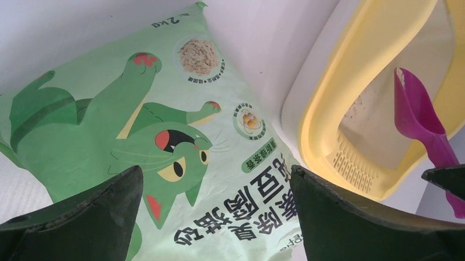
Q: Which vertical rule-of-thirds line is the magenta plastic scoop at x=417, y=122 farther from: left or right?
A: Left.
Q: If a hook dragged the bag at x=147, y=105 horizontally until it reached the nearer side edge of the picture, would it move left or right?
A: Left.
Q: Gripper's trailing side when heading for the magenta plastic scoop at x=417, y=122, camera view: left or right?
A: Left.
